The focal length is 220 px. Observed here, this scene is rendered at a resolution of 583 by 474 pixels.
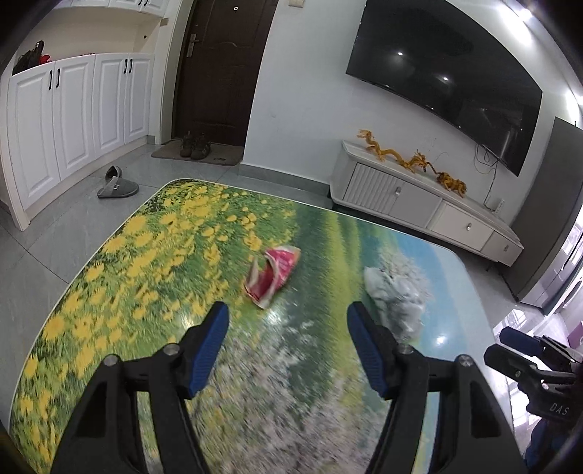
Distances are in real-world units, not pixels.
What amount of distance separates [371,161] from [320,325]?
102.5cm

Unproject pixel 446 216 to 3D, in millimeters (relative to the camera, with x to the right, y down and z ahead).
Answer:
(986, -182, 1132)

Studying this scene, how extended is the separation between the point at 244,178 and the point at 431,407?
1.508 metres

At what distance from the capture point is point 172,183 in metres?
0.341

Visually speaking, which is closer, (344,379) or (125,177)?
(344,379)

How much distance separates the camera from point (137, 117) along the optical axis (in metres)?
1.409

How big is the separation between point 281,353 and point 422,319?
0.597 feet

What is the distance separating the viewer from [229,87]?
5.174 feet

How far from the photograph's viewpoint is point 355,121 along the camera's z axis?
1.151m

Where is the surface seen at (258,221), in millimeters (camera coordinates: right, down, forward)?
(-42, -34, 307)

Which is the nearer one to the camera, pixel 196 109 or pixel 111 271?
pixel 111 271

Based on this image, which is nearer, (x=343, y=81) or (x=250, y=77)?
(x=343, y=81)

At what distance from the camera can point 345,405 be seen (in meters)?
0.145

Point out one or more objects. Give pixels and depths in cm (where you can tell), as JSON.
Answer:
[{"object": "crumpled red snack wrapper", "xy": [272, 274], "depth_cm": 20.7}, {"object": "crumpled white-and-blue wrapper", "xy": [395, 303], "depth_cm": 19.6}, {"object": "wall TV", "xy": [448, 73]}, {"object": "white TV cabinet", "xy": [419, 204], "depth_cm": 111.6}, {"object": "grey slipper", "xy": [117, 184], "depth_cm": 97.2}, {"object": "yellow dragon ornament", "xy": [412, 160], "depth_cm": 113.2}]

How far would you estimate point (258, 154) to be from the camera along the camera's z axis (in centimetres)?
138.3

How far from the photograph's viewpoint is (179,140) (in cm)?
185.6

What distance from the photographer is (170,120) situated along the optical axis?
1.741 m

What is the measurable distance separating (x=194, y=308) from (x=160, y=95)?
7.111 ft
